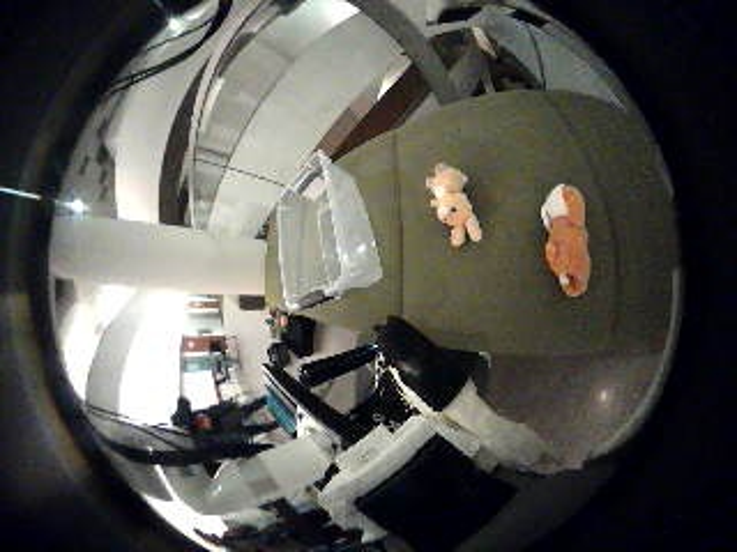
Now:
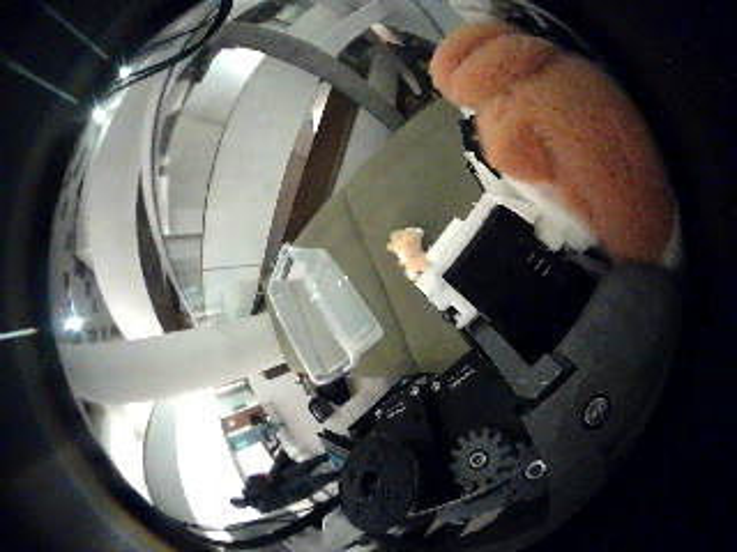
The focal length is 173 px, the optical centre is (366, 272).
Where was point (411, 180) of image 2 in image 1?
[469, 138]
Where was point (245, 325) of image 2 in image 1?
[242, 243]
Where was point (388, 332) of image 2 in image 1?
[386, 278]
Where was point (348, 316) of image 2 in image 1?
[355, 238]
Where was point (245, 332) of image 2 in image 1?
[239, 247]
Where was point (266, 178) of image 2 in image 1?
[315, 120]
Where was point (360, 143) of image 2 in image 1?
[419, 125]
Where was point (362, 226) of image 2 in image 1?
[403, 165]
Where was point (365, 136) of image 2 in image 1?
[426, 121]
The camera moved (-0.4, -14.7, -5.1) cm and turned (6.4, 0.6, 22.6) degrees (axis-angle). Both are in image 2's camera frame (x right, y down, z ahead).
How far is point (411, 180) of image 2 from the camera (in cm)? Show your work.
Match in image 1: (469, 138)
Lens distortion: too large to triangulate
Depth ≈ 45.4 cm
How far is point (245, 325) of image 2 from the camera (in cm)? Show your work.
Match in image 1: (242, 243)
Lens distortion: too large to triangulate
Depth ≈ 131.9 cm
